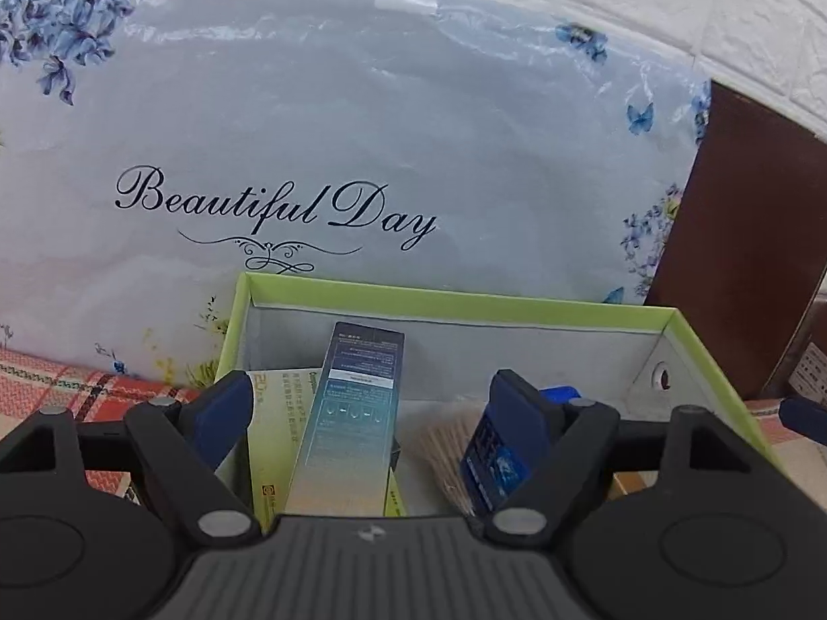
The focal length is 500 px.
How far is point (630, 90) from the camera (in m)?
0.228
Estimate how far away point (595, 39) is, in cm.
21.9
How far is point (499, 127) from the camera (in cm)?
23.6
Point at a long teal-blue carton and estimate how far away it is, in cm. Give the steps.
Pixel: (354, 418)
Edge pixels: (309, 416), (395, 432)
Size in pixels = √((395 - 309)² + (432 - 416)²) = 87 px
Physical size ≈ 3.9 cm
Distance from the camera = focal length × physical size / size in pixels = 500 × 3.9 / 87 = 22.4 cm
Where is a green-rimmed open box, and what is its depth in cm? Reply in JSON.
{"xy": [464, 304], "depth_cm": 27.1}
